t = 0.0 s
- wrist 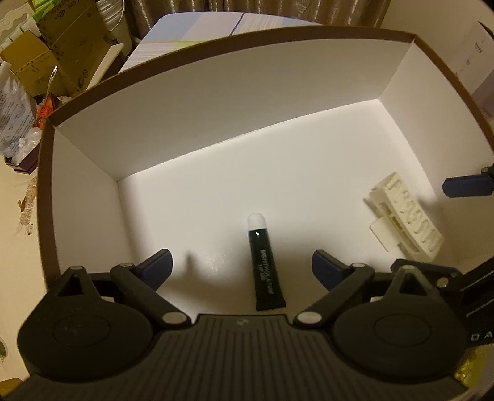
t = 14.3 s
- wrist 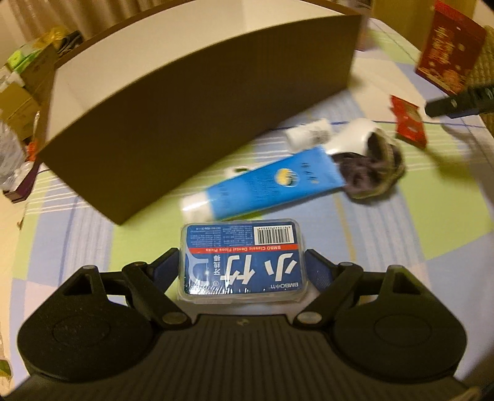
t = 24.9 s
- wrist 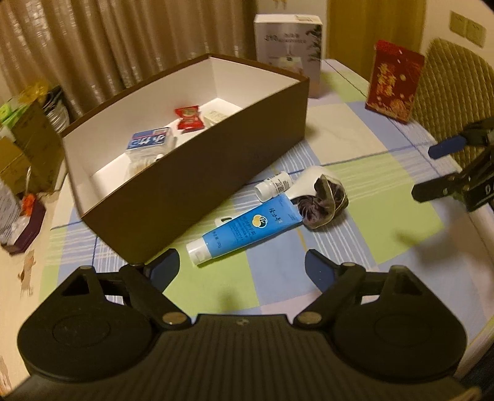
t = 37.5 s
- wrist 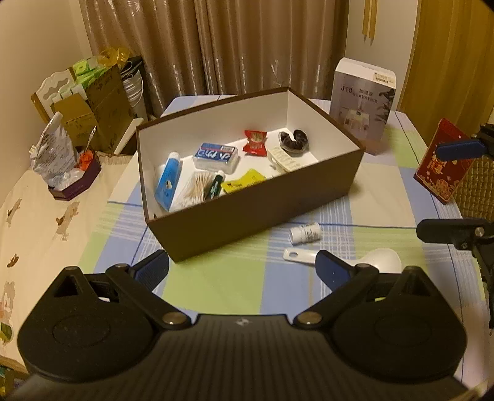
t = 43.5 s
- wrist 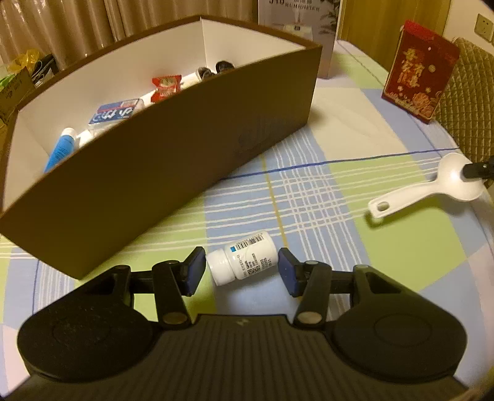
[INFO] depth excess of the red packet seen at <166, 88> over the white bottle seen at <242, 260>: 17.4 cm
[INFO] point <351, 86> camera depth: 36.4 cm
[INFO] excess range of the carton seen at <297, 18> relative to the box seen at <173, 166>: 10.1 cm
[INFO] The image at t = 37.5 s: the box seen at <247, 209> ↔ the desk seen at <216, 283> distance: 11.8 cm
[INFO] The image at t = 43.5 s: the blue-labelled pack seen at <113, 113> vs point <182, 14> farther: point <182, 14>
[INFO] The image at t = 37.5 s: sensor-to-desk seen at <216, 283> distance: 32.0 cm
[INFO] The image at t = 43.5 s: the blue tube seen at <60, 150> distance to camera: 24.1 cm
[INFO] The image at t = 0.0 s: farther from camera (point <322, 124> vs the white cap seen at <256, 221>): point <322, 124>
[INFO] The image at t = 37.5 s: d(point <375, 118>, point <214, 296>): 46.3 cm
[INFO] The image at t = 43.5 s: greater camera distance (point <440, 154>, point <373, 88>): point <373, 88>
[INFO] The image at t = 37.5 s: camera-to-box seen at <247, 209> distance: 31.4 cm
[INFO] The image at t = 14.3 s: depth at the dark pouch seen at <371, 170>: 16.9 cm
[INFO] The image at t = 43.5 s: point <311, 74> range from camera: 22.3 cm
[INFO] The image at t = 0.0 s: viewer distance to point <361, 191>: 20.3 cm
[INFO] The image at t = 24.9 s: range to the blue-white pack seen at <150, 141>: 37.3 cm
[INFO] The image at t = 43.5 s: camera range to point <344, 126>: 29.5 cm
